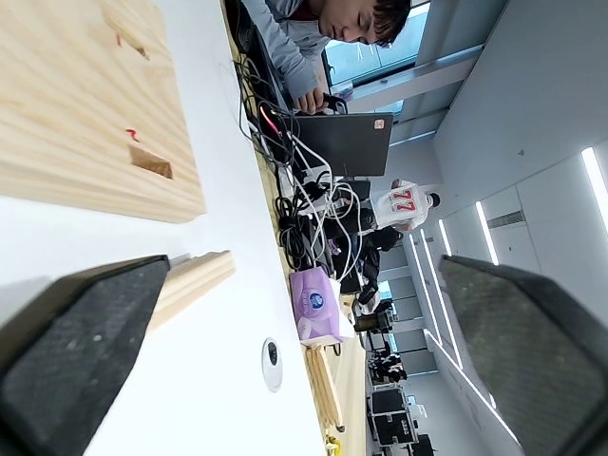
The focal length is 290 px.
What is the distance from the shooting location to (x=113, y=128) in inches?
5.87

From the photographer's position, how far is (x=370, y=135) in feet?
2.152

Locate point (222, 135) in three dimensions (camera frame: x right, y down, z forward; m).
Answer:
(-0.101, -0.135, 0.358)

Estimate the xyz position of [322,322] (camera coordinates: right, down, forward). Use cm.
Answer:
(3.0, 12.7, 46.8)

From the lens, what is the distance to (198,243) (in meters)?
0.244

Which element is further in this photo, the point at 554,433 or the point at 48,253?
the point at 48,253

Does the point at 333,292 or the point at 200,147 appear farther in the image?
the point at 333,292

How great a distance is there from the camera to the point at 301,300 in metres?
0.486

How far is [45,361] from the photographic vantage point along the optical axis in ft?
0.162

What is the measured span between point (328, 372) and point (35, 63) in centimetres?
50.5

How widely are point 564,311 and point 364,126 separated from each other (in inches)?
24.93

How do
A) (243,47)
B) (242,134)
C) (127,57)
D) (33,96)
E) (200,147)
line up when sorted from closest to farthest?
(33,96), (127,57), (200,147), (242,134), (243,47)

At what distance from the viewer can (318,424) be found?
1.438 feet

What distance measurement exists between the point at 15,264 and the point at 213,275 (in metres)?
0.096

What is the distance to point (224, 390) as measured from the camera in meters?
0.230

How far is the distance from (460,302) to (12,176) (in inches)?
6.19

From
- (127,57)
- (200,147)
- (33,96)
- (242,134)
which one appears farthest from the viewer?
(242,134)

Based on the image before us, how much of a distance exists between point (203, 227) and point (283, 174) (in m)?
0.350

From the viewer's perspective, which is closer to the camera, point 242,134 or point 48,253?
point 48,253

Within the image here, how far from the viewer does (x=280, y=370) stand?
34.5 centimetres

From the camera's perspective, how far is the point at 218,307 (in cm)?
25.1

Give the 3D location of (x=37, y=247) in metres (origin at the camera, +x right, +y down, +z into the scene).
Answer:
(-0.115, 0.001, 0.124)

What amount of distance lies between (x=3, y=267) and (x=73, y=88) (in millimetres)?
84
